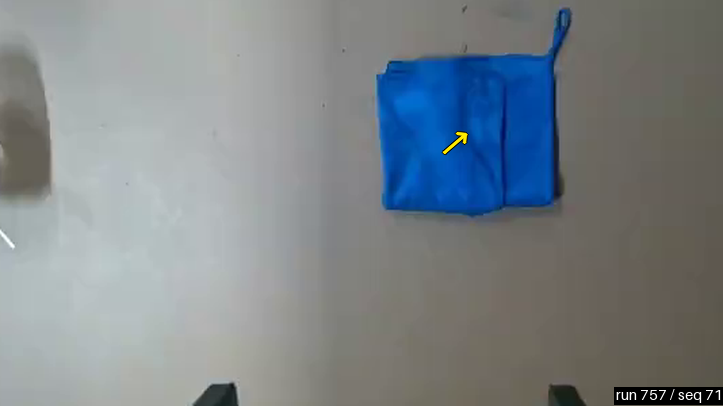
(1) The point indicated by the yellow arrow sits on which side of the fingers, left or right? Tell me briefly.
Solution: Right for the point indicated by the yellow arrow.
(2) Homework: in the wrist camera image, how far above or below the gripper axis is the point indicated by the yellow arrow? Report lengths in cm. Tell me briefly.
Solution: 8.3 cm up relative to the gripper axis.
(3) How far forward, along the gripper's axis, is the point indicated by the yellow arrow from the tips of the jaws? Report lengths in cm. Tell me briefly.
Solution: Still 36.2 cm.
